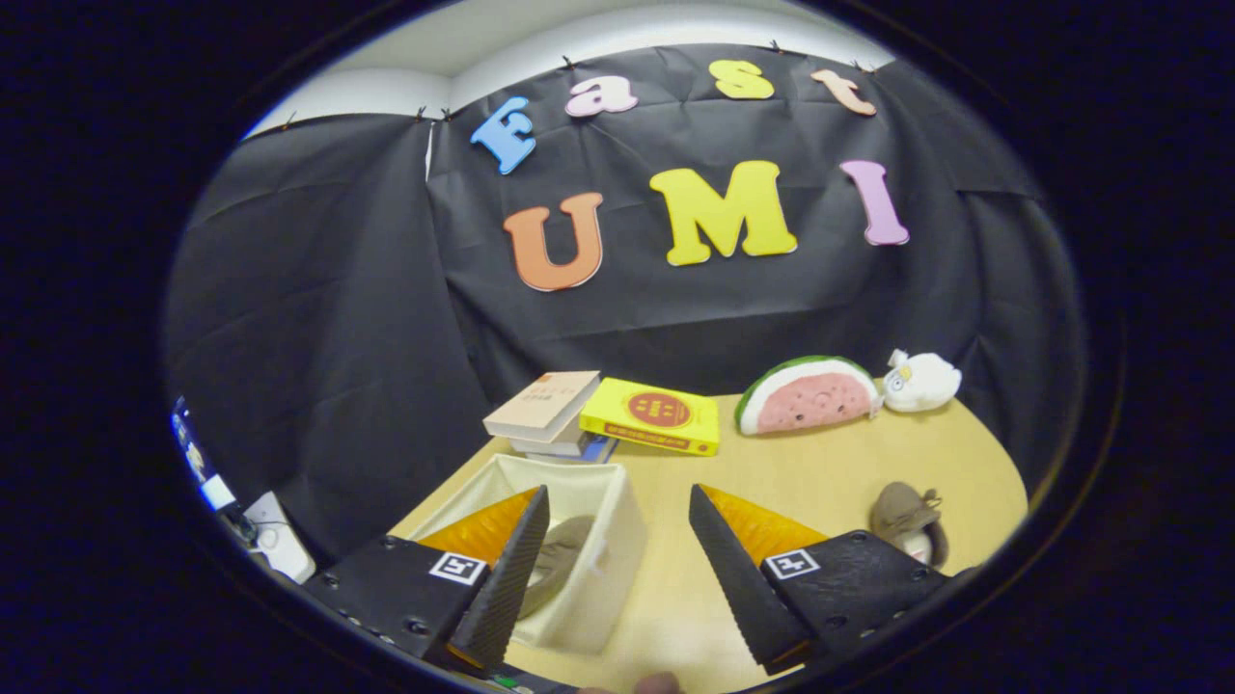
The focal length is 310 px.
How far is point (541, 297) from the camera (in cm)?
87.9
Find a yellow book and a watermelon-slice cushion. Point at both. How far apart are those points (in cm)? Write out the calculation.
Yellow book: at (654, 414), depth ≈ 56.6 cm
Watermelon-slice cushion: at (809, 395), depth ≈ 49.4 cm
Difference across the image ≈ 28.5 cm
Depth difference = 56.6 − 49.4 = 7.2 cm
Total distance = √(difference across the image² + depth difference²) = √(28.5² + 7.2²) = 29.4 cm
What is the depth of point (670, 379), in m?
0.87
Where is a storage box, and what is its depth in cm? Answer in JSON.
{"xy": [617, 540], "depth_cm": 25.0}
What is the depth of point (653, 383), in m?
0.88
